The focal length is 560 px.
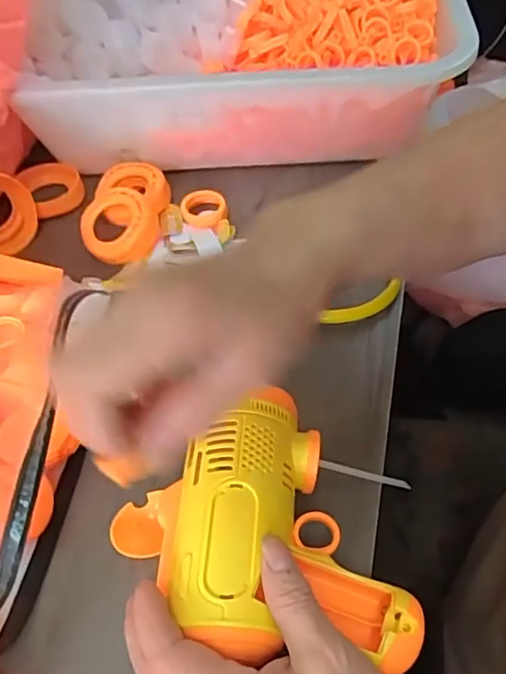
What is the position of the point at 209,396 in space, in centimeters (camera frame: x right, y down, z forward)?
(-1.5, 2.5, 21.0)

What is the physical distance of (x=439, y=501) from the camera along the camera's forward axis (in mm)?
422

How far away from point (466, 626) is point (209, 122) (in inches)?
15.81

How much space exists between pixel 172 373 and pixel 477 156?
193 millimetres

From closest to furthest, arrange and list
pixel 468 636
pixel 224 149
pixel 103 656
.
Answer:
pixel 103 656 < pixel 468 636 < pixel 224 149

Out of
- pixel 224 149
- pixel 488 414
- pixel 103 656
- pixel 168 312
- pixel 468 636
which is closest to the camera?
pixel 168 312

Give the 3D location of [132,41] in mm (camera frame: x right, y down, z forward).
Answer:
(-89, -224, 509)

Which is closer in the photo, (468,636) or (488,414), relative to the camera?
(468,636)

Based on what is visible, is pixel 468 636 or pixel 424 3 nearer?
pixel 468 636

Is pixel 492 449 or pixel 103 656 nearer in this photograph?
pixel 103 656

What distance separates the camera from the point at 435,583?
38.3cm

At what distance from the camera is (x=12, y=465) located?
31.2 cm

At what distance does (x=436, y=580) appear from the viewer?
38.4 cm

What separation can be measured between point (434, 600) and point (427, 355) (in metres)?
0.34

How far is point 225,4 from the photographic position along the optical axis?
1.732ft

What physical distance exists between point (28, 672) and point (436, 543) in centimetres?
29.1

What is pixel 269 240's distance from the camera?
0.22 meters

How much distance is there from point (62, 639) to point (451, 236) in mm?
284

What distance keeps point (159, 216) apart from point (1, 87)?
0.407ft

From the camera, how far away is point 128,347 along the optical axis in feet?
0.64

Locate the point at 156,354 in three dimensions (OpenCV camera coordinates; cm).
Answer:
(-3.1, 0.9, 19.8)

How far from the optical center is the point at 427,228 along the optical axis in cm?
27.5

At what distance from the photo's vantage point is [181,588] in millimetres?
232
